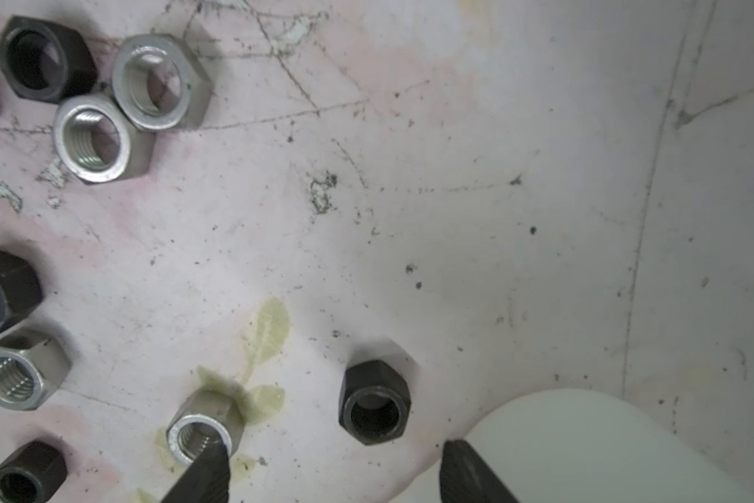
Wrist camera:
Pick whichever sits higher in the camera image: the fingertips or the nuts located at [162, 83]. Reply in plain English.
In the camera image, the nuts located at [162, 83] appears higher than the fingertips.
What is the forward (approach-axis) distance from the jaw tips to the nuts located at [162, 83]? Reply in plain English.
6.2 centimetres or so.
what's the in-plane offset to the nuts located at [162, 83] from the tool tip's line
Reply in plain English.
You'd go 5.3 centimetres left and 8.0 centimetres up.
